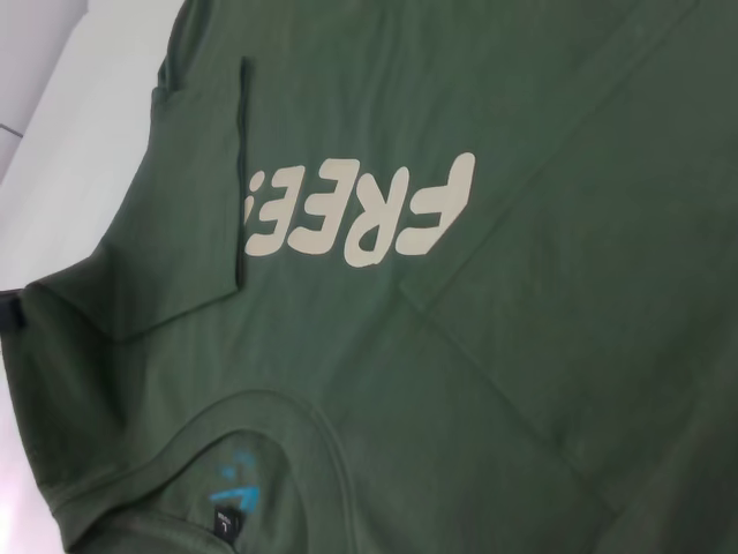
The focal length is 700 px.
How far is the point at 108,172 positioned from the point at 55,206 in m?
0.093

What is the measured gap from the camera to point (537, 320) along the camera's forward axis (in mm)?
252

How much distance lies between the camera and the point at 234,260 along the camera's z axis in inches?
15.89

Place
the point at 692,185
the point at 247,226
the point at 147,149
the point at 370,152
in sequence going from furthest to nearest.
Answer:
1. the point at 147,149
2. the point at 247,226
3. the point at 370,152
4. the point at 692,185

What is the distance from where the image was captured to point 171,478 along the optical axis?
369mm

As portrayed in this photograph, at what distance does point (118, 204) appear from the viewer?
553 mm

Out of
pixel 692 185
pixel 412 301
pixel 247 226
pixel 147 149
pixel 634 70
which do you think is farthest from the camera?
pixel 147 149

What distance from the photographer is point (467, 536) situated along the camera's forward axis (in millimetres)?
240

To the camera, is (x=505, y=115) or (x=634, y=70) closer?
(x=634, y=70)

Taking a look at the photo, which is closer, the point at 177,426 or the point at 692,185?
the point at 692,185

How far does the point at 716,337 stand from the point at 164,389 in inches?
11.87

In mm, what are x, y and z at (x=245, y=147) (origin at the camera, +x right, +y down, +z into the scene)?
(-83, -84, 444)

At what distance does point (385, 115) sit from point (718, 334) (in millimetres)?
204

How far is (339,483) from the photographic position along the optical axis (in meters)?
0.287

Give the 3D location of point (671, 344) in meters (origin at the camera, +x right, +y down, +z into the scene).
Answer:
(0.091, 0.020, 0.216)

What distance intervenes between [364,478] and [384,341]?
2.26 inches

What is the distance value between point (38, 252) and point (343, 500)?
0.471m

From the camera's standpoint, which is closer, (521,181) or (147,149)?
(521,181)

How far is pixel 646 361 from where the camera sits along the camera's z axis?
220 mm

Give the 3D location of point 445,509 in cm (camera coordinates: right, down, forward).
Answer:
(2.5, 8.2, 25.0)

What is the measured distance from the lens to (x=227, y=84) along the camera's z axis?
48.7cm

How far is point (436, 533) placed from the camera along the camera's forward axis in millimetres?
249

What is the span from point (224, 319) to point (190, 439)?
6.7cm
